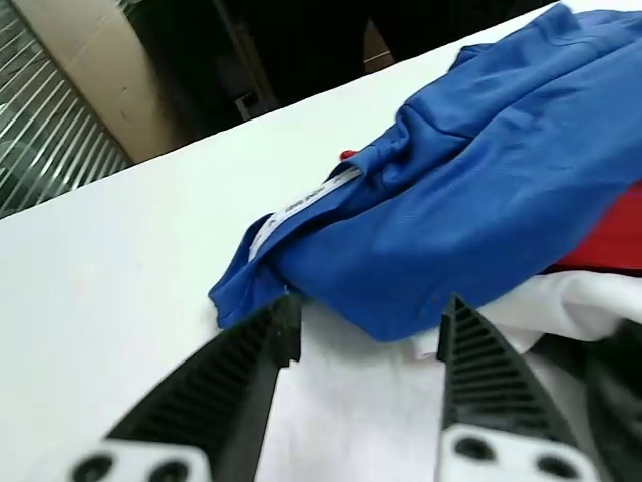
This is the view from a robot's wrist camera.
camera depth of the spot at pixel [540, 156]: 0.19m
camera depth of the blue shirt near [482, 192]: 0.19m
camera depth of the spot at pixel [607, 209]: 0.17m
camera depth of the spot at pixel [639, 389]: 0.15m
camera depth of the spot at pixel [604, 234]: 0.17m
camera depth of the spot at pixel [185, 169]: 0.43m
